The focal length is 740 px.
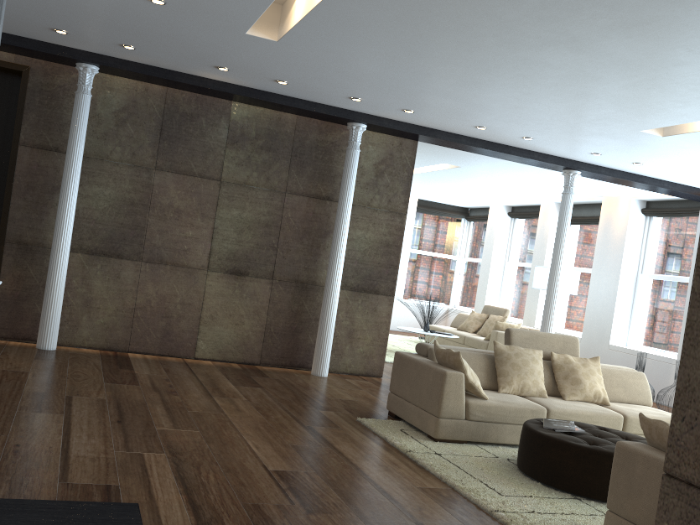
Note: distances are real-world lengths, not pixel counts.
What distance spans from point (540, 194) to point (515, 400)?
7.46 meters

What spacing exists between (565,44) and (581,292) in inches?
343

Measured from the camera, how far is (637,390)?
7197 mm

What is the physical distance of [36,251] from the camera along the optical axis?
25.0 feet

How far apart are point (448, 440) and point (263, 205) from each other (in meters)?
3.68

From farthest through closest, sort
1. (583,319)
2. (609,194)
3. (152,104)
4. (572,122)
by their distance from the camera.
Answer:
1. (583,319)
2. (609,194)
3. (152,104)
4. (572,122)

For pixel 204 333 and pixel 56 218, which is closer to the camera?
pixel 56 218

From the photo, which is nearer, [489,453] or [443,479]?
[443,479]

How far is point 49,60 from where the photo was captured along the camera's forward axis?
750 cm

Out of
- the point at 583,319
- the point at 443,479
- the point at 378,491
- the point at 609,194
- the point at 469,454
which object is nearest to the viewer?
the point at 378,491

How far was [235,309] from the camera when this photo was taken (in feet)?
27.4

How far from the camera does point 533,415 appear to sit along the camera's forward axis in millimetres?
6139

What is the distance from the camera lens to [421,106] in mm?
7597

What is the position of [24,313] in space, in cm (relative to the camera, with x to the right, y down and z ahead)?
(-336, 52, 759)

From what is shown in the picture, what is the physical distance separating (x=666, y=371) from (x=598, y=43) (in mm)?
7024

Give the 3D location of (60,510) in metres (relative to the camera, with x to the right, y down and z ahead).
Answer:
(-0.37, 0.32, 0.94)

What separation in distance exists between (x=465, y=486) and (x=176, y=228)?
4.62m

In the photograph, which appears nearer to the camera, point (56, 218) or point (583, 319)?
point (56, 218)

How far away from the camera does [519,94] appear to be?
21.5ft

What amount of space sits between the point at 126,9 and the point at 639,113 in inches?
174

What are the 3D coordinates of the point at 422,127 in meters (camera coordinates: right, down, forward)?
(0.82, -1.55, 8.56)

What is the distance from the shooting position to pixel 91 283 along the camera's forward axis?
308 inches

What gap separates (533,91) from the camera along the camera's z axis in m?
6.41
